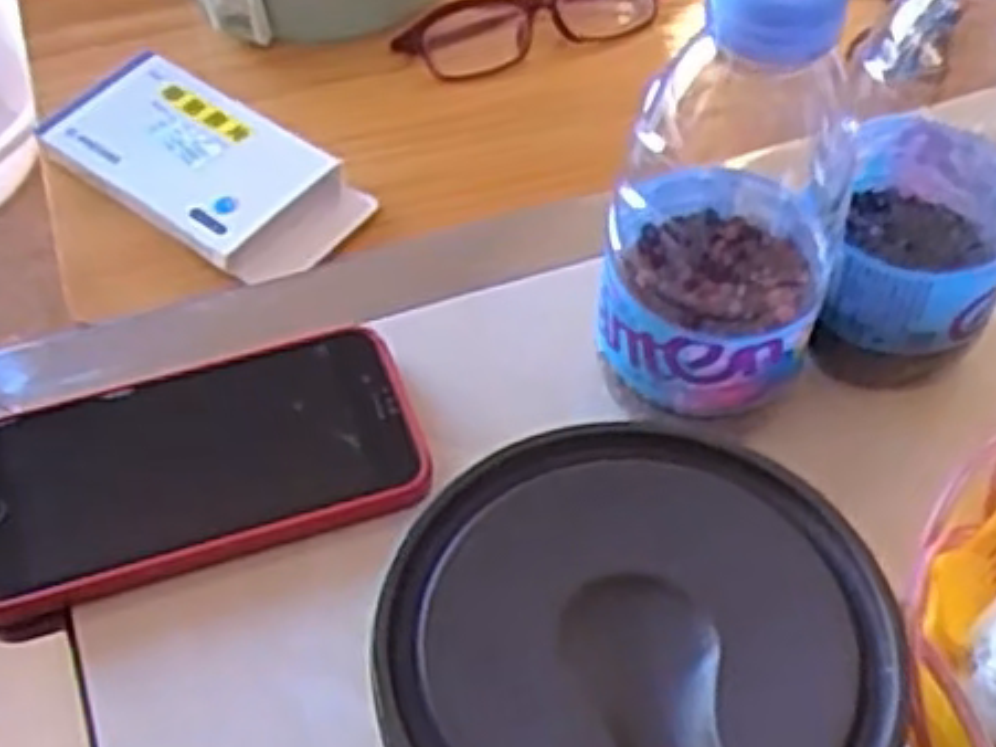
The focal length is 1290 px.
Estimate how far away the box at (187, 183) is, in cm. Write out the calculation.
Opposite edges: (89, 89), (333, 251)
Real size ≈ 12.8 cm
Apparent size = √((333 - 89)² + (251 - 89)²) = 293 px
Depth = focal length · real size / apparent size = 1290 · 12.8 / 293 = 56.4 cm
